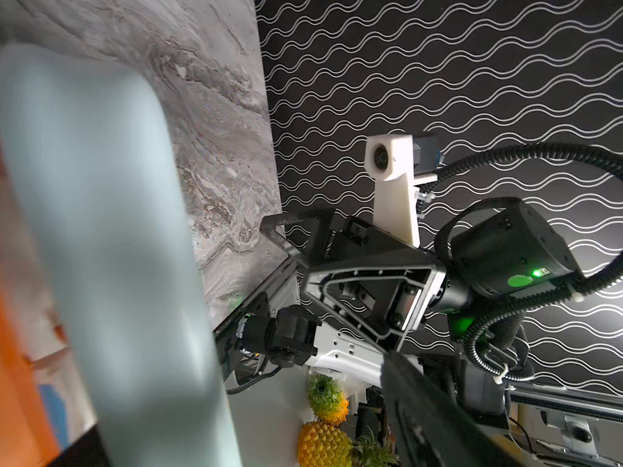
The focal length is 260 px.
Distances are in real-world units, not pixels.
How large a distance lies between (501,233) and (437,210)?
0.423 metres

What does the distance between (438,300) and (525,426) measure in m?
0.652

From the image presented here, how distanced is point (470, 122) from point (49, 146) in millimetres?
672

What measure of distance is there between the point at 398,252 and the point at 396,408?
0.123m

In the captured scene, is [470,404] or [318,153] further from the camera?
[318,153]

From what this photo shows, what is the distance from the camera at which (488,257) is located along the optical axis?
0.777 ft

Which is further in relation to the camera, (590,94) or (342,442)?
(342,442)

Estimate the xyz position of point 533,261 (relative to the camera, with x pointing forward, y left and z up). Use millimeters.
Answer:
(220, -168, -19)

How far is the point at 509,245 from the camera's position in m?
0.227

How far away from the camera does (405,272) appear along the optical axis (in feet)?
0.653

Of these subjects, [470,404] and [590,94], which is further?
[590,94]

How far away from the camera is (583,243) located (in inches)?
22.06

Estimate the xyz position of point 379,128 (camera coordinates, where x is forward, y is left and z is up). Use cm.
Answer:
(62.1, -15.4, 23.1)

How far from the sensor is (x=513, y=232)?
225 mm

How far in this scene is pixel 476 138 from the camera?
56.8 cm

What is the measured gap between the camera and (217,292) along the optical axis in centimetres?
45.1

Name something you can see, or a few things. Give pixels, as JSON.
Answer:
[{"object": "lid", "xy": [98, 242]}]

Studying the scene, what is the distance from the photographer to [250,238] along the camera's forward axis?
0.553 meters
